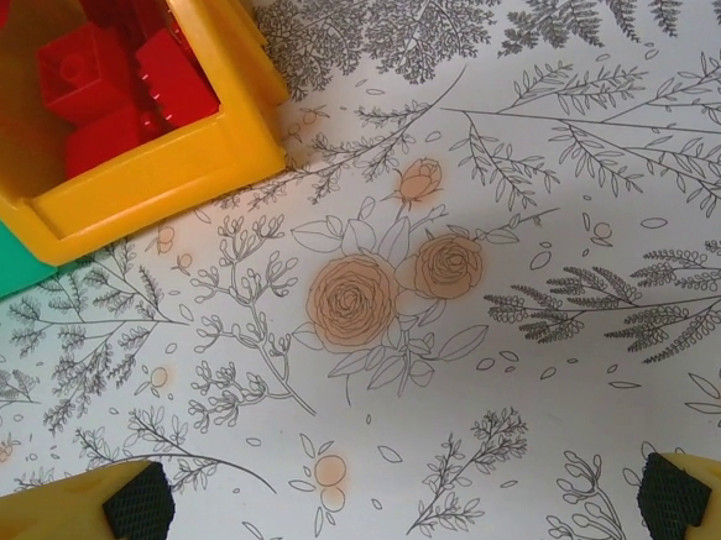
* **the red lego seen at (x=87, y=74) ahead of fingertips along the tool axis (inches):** 6.4
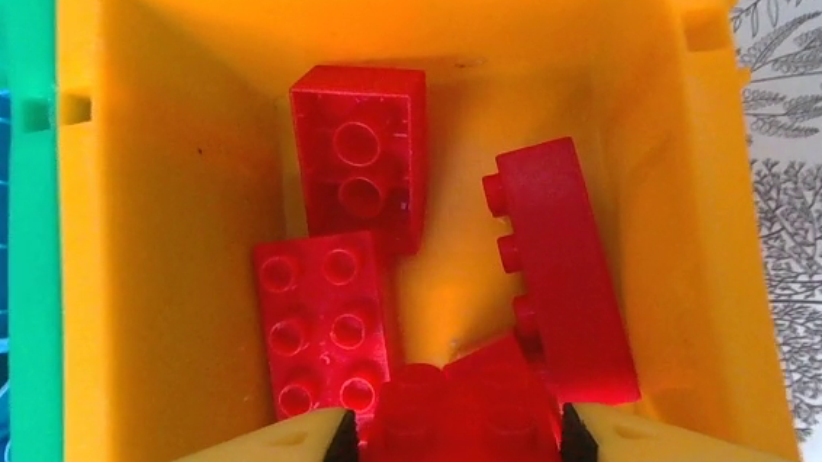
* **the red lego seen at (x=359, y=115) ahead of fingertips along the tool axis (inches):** 2.9
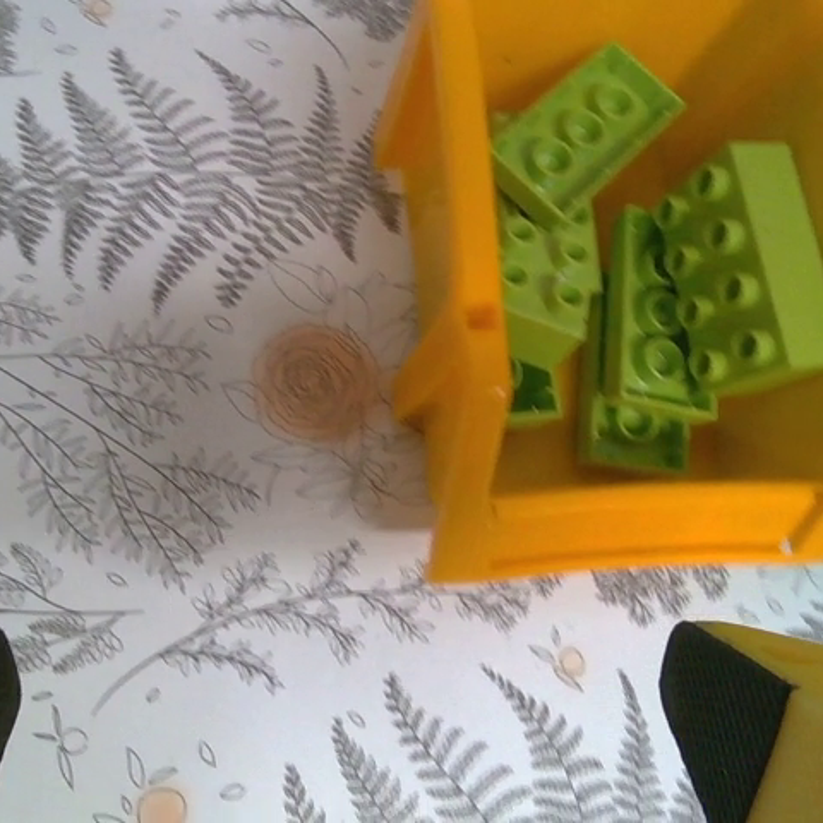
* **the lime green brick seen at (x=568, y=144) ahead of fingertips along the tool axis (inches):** 5.9
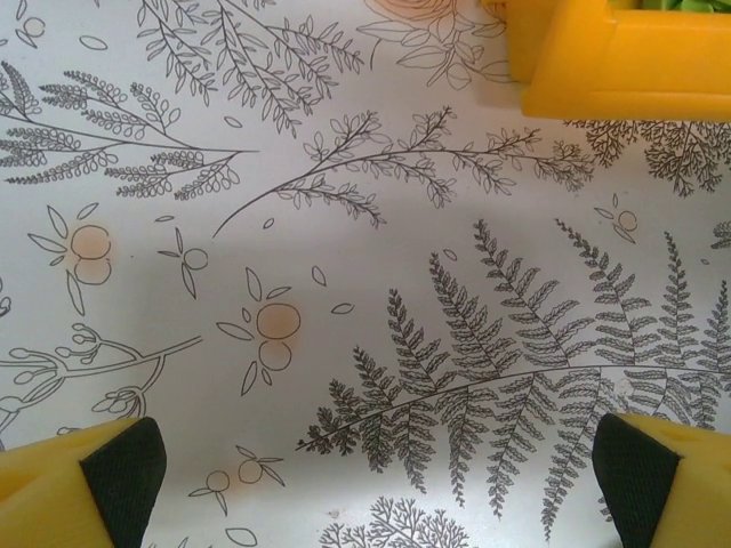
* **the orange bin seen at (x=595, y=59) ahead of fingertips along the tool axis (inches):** 2.4
